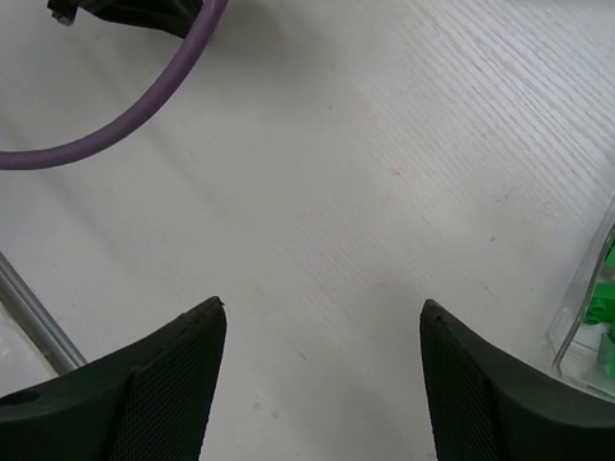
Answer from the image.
depth from camera for the point at <371, 173>
[A] 13.6 in
[B] 6.3 in

A

What's the z-distance of the point at <393, 83> from the camera?
[A] 6.7 in
[B] 4.8 in
[C] 13.3 in
[D] 9.5 in

C

Give me the range from the camera to the point at <599, 238>.
[A] 54.1 in
[B] 19.5 in
[C] 32.5 in
[D] 11.7 in

D

How far into the scene is the point at <130, 92>, counting from the camera?
[A] 32.2 in
[B] 16.0 in

B

Tell me the distance from the viewpoint to the point at <332, 427>.
[A] 7.7 in
[B] 14.2 in
[C] 4.2 in
[D] 26.3 in

B

the camera and the point at <418, 329> more than 30 in apart?
[A] No
[B] Yes

A

